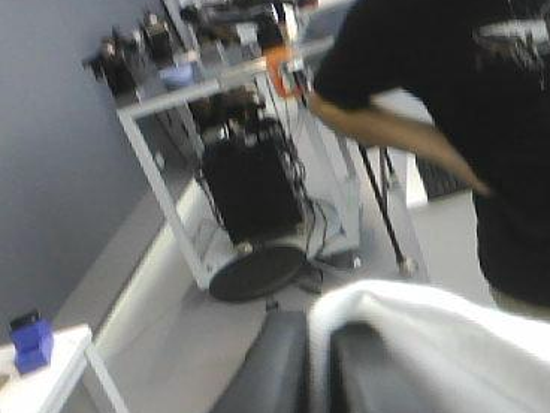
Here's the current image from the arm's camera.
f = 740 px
<question>So how far away from us is the surface at column 136, row 337 in this picture? A rough figure will do.</question>
<answer>10 ft</answer>
<question>depth of the surface at column 180, row 314 relative to the surface at column 283, row 401, how much more
A rough figure will do.</question>
<answer>10 ft</answer>
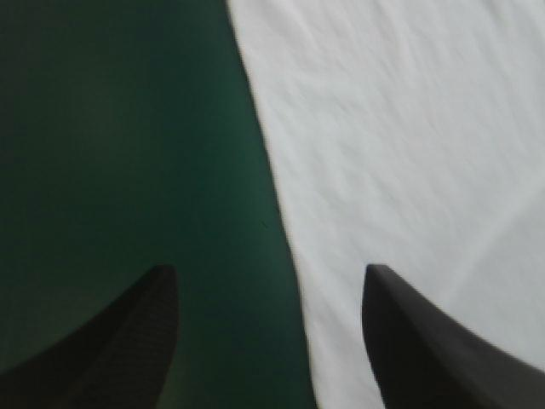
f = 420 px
<question>So how far away from us is the T-shirt at column 409, row 128 in this picture? A rough figure will do.</question>
<answer>1 ft</answer>
